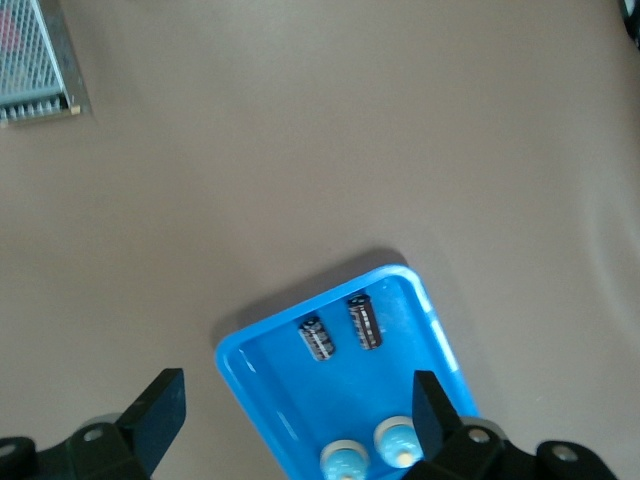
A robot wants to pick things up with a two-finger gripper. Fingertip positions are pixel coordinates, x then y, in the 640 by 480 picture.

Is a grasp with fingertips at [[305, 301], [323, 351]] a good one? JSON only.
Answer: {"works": false, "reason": "blocked"}

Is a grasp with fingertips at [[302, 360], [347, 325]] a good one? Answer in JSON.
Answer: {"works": true}

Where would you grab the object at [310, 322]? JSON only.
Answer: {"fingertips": [[300, 341], [335, 324]]}

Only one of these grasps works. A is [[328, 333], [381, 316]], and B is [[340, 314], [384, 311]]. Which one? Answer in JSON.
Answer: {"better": "B", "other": "blocked"}

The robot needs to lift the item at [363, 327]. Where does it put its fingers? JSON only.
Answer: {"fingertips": [[345, 323], [383, 312]]}

